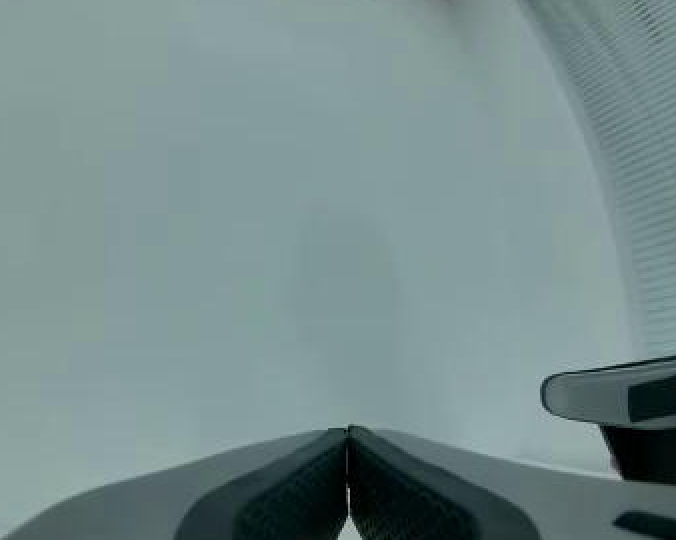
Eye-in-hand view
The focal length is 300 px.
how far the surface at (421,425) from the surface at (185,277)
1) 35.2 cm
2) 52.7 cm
2) 52.7 cm
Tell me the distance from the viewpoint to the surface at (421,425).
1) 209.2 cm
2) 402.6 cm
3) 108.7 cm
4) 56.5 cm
4) 56.5 cm
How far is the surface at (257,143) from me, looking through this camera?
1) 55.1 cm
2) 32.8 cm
1) 55.1 cm
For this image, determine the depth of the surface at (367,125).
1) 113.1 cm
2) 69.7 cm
2) 69.7 cm
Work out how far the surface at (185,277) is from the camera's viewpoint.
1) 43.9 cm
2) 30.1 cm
1) 43.9 cm
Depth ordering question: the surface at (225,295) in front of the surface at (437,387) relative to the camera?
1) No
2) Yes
2) Yes
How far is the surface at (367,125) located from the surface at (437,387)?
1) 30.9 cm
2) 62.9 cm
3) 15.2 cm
2) 62.9 cm
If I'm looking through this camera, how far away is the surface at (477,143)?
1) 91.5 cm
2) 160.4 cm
1) 91.5 cm
